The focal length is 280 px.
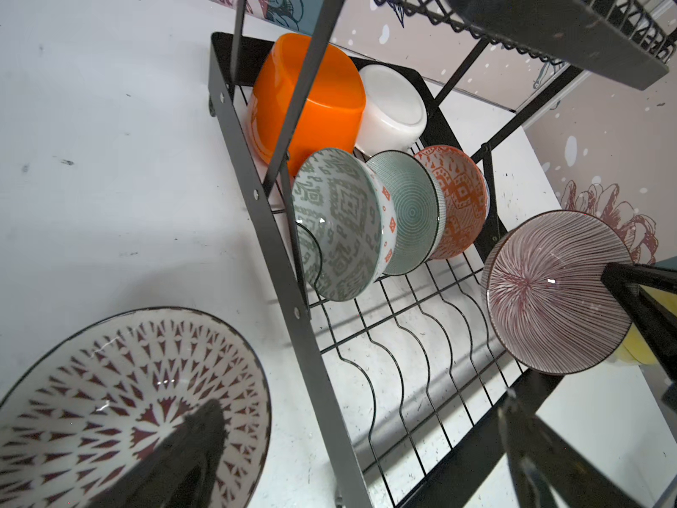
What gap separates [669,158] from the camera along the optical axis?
0.476 meters

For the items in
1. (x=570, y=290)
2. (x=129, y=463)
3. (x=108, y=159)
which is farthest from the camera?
(x=108, y=159)

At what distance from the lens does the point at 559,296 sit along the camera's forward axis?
234 millimetres

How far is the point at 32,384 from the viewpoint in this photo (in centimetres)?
14.1

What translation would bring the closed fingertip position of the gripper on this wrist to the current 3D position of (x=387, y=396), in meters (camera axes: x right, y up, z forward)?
(0.041, -0.077, 0.176)

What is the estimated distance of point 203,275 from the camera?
9.97 inches

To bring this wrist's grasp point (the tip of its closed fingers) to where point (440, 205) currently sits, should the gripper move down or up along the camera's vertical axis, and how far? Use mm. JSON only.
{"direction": "up", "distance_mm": 87}

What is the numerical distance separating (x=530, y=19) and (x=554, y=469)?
12.8 cm

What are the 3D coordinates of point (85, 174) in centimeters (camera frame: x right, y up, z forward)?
(-20.4, 6.1, 24.7)

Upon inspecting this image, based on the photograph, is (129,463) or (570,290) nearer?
(129,463)

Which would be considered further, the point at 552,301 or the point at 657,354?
the point at 552,301

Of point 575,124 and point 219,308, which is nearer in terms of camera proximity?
point 219,308

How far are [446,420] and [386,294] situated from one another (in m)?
0.130

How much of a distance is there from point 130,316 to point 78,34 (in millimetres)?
298

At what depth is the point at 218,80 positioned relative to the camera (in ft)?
0.854

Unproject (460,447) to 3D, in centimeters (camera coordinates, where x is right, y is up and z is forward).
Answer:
(11.2, -16.5, 25.6)

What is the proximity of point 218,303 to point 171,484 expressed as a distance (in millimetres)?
186

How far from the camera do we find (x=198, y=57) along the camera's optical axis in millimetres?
339

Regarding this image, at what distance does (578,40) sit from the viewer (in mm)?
112

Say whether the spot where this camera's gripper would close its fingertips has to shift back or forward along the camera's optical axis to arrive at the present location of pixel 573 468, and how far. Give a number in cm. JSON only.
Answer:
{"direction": "back", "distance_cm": 3.3}

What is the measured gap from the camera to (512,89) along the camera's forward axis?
0.647 m

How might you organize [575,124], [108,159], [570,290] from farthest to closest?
[575,124] → [108,159] → [570,290]

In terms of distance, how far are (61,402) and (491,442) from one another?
0.969ft

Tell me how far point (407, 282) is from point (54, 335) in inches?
11.51

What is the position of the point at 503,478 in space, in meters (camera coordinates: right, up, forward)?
(0.173, -0.219, 0.288)

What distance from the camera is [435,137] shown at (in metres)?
0.395

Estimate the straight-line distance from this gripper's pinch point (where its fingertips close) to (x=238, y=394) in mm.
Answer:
113
